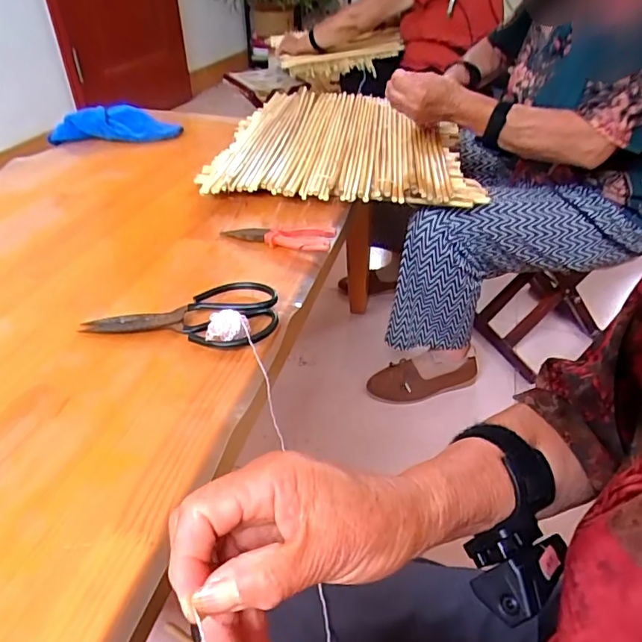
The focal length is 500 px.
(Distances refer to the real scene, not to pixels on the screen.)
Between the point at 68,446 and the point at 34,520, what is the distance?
2.56 inches

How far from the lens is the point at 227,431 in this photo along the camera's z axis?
416 mm

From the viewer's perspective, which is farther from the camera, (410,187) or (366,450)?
(366,450)

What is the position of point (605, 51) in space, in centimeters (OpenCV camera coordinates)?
(42.5, -40.3, 75.1)

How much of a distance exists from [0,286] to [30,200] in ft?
0.800

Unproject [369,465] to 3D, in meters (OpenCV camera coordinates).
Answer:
(0.088, 0.265, 0.922)

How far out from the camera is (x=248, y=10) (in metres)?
2.247

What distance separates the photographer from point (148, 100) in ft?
7.921

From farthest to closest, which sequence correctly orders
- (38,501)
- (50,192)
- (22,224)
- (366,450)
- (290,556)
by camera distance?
(366,450), (50,192), (22,224), (38,501), (290,556)

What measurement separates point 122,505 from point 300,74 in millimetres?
1465

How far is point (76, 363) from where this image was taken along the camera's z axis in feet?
1.573

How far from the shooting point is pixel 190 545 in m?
0.202

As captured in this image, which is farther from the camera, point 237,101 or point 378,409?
point 237,101

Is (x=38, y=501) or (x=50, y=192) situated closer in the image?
(x=38, y=501)

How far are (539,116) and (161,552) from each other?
2.332 feet

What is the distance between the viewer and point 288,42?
4.904 ft

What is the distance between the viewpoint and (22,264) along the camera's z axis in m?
0.596

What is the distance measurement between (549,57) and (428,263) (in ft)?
1.251

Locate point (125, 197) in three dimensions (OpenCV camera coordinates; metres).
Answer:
(-0.287, -0.181, 0.738)

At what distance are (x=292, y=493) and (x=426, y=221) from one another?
0.610 metres

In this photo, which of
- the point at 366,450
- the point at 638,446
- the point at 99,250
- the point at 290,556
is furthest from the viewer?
the point at 366,450

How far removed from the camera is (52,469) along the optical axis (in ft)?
1.267

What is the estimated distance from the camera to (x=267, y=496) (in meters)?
0.215
